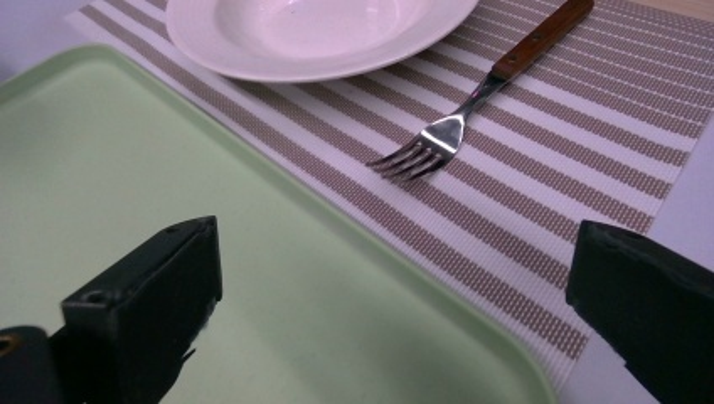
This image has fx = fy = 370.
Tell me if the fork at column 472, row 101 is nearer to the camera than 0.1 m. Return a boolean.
False
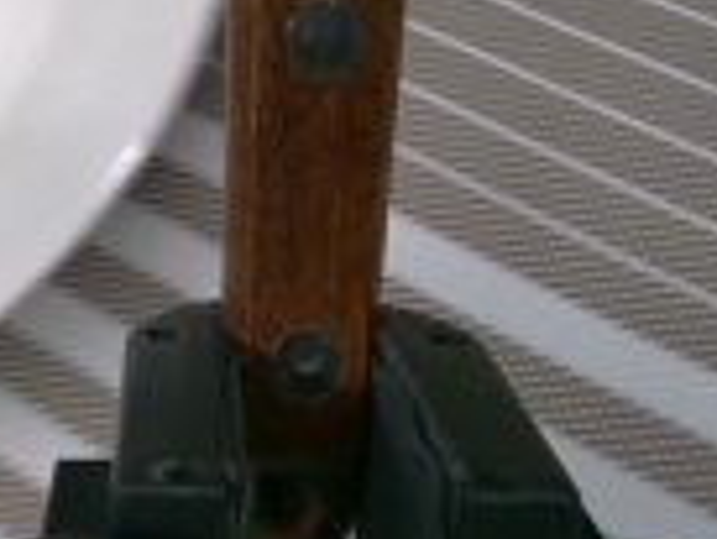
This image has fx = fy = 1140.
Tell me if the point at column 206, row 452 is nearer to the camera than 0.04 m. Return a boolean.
False
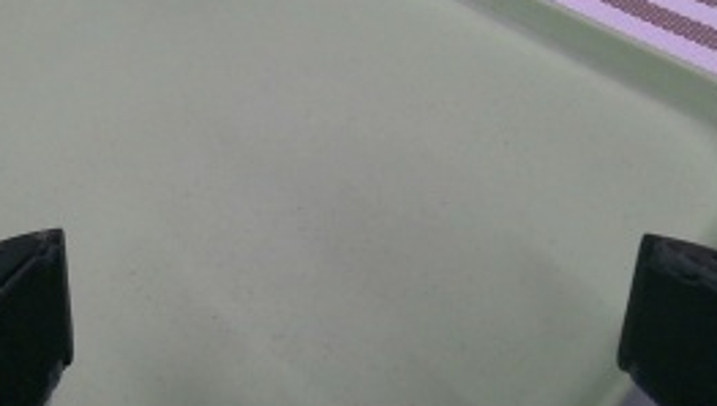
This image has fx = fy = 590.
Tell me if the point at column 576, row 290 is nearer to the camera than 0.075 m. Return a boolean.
False
